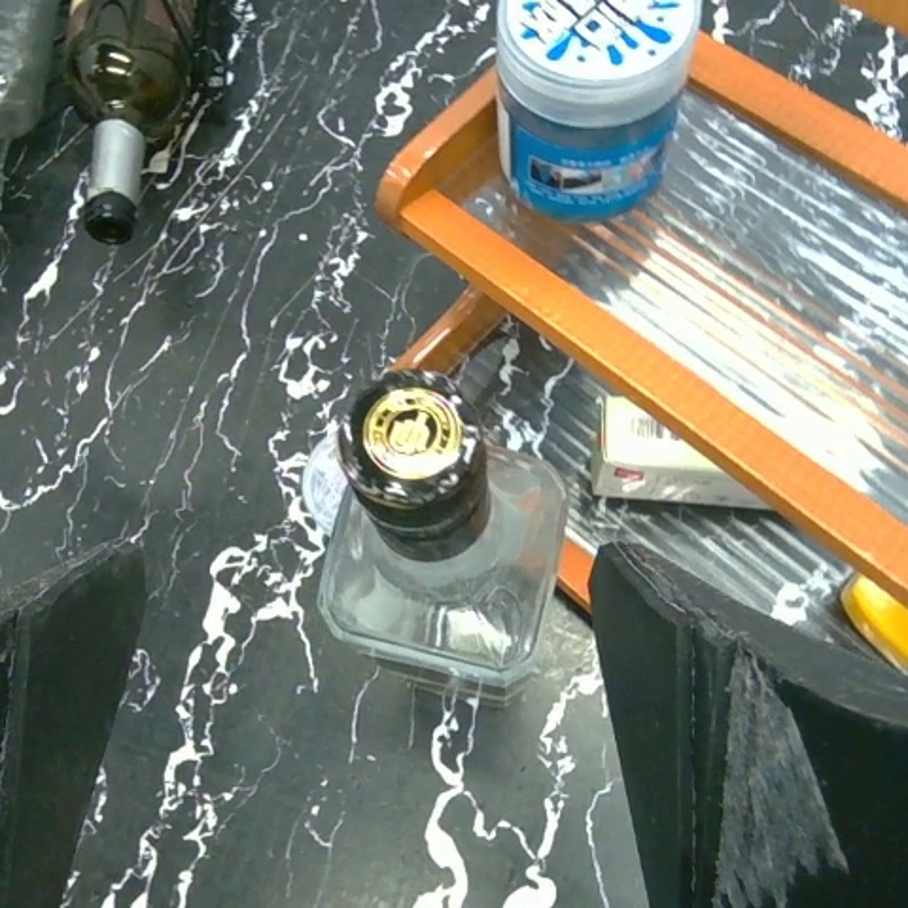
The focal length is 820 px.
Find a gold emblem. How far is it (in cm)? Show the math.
Pixel: (413, 424)
Edges: (364, 434), (460, 434)
Size in pixels = 460 − 364 = 96 px
Actual size ≈ 1.8 cm
Distance = focal length × actual size ÷ size in pixels = 820 × 1.8 ÷ 96 = 15.4 cm
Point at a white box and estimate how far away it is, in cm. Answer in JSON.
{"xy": [647, 468], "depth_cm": 36.3}
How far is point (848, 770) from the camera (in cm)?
6.6
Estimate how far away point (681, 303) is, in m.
0.302
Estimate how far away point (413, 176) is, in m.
0.306
